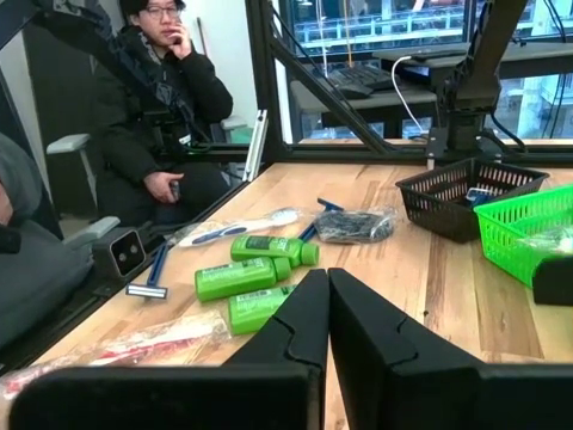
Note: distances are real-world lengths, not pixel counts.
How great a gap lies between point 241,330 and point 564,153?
653 mm

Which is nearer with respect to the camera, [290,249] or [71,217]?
[290,249]

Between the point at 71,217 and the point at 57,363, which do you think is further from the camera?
the point at 71,217

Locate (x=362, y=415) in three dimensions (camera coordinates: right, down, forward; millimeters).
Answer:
(14, 37, 71)

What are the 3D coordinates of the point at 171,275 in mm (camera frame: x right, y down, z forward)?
(-133, 70, 452)

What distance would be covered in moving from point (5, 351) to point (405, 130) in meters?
0.989

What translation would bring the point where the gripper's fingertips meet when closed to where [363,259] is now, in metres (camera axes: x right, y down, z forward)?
(0.076, 0.033, 0.335)

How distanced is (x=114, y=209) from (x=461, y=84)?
1.355 metres

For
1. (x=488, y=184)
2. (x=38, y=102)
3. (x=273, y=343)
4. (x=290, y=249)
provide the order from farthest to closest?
(x=38, y=102) > (x=488, y=184) > (x=290, y=249) > (x=273, y=343)

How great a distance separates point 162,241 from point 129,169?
1089 mm

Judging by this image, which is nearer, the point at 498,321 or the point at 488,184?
the point at 498,321

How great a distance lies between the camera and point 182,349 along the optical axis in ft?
1.104

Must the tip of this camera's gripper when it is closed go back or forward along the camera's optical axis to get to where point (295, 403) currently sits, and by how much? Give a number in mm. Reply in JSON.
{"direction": "back", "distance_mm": 74}

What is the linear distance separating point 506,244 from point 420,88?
83.8 centimetres

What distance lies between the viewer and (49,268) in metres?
0.626

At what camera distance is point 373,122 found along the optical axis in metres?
1.058

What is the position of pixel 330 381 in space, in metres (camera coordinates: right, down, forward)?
(0.033, 0.124, 0.288)

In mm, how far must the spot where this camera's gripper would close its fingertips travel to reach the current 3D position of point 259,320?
246

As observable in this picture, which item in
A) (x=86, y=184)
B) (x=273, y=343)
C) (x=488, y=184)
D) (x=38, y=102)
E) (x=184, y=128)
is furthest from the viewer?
(x=38, y=102)

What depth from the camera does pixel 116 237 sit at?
43.3cm

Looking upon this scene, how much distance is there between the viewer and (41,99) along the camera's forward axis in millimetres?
2699

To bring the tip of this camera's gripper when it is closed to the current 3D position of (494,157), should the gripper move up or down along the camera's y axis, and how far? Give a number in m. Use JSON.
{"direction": "up", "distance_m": 0.117}

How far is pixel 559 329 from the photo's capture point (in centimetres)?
31.6

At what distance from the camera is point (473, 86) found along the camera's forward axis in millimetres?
588

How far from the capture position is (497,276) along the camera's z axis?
391 millimetres

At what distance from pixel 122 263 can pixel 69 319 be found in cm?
7.6

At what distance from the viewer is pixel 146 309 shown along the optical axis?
0.394 m
